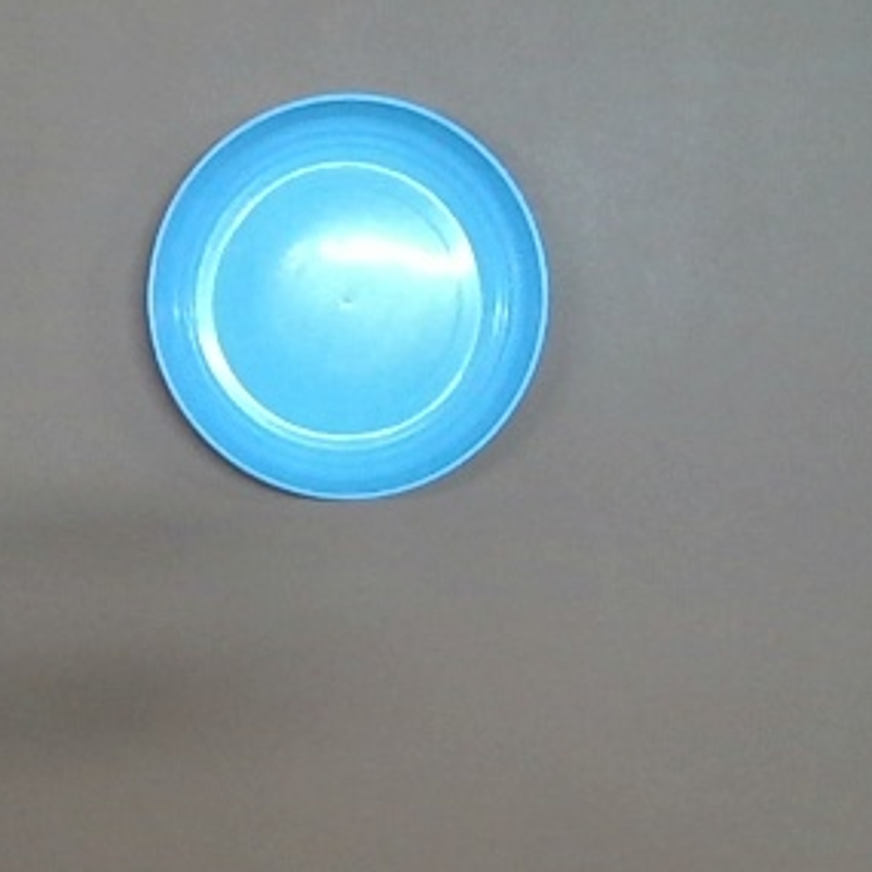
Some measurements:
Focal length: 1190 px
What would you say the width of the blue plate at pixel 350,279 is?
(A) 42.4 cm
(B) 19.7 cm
B
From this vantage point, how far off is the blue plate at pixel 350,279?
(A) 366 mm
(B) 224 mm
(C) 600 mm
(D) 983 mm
C
